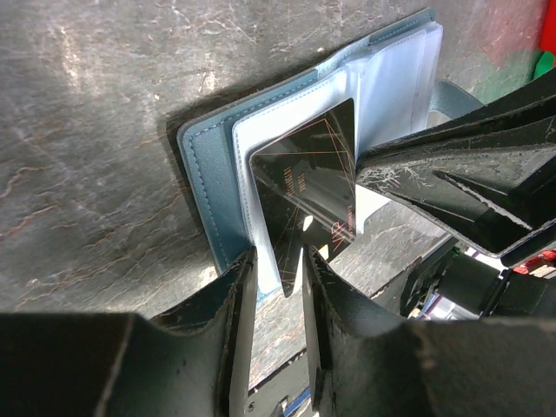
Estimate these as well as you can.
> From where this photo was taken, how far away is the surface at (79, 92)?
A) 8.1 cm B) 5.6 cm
A
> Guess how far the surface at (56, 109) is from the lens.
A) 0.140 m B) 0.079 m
B
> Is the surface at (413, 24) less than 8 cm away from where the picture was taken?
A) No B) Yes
A
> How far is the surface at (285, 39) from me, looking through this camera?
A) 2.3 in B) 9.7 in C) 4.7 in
C
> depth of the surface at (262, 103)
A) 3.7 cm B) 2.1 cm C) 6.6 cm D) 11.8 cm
D
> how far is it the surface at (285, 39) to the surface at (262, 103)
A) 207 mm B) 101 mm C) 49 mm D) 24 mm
D
